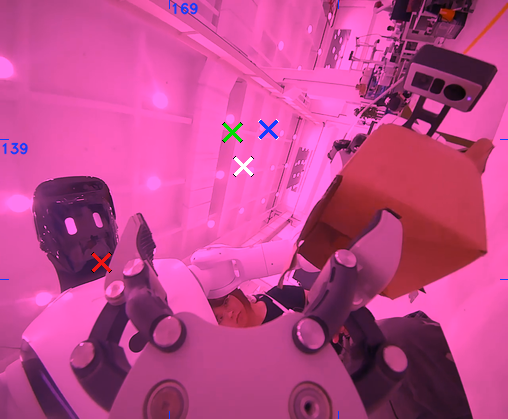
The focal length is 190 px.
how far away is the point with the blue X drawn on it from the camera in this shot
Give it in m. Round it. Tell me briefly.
5.9 metres or so.
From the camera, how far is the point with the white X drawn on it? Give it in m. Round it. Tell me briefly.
Roughly 5.7 metres.
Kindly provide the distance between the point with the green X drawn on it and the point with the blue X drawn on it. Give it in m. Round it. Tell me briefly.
Roughly 1.5 metres in a straight line.
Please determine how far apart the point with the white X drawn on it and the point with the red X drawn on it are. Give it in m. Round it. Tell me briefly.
~5.4 metres
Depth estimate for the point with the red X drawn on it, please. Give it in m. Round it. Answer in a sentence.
The point with the red X drawn on it sits about 0.4 metres away.
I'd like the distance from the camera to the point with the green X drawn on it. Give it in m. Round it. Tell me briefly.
5.0 metres.
